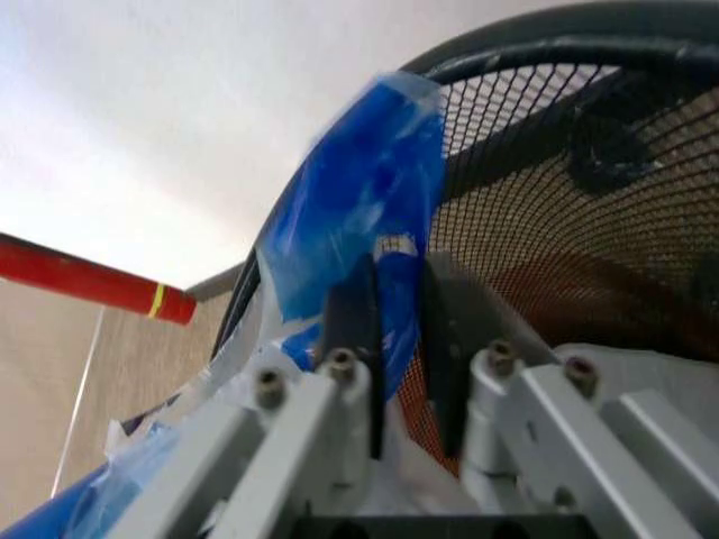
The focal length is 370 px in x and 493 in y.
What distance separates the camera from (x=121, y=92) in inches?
12.02

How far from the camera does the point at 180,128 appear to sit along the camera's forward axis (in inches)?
13.26

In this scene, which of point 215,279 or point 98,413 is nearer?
point 215,279

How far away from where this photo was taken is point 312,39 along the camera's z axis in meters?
0.249

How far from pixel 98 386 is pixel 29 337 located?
36.4 centimetres

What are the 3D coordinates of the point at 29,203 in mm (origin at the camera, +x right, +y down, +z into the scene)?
(-452, -72, 502)

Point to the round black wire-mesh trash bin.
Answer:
[539,213]

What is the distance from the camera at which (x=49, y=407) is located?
4.935ft

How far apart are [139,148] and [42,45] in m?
0.104

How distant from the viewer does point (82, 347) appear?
1558 millimetres

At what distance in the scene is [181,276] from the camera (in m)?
0.711

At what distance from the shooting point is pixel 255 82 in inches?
11.21

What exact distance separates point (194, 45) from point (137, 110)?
3.99 inches

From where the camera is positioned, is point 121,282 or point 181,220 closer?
point 181,220

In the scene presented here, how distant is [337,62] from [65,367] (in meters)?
1.806

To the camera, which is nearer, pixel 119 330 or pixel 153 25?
pixel 153 25

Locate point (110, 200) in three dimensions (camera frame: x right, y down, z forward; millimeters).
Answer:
(-318, -70, 470)

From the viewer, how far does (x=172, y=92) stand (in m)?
0.302
